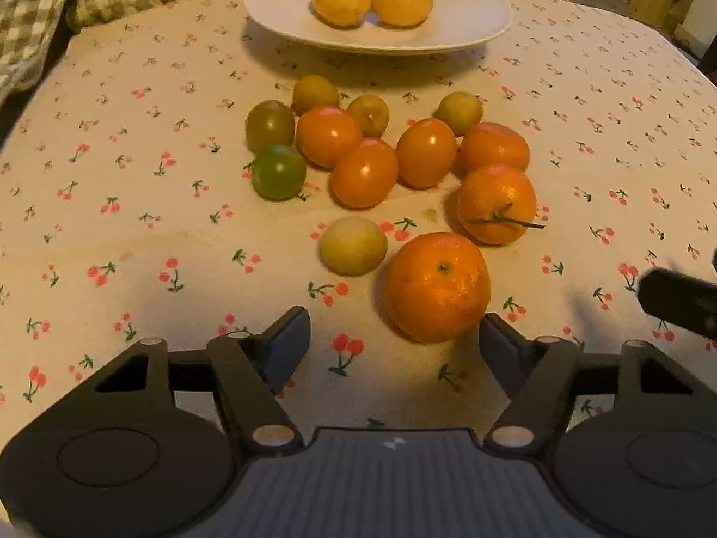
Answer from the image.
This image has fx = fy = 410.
Question: How wide does the large orange mandarin measure?
Answer: 1.6 inches

Question: how far apart the round white plate seen at [471, 25] and the large orange mandarin seen at [436, 286]
Answer: 9.2 inches

Question: Quick one: depth of the round white plate?
Answer: 11.3 inches

Question: Tell me how far into the scene the large orange mandarin sits, measured from the camera.
Answer: 5.5 inches

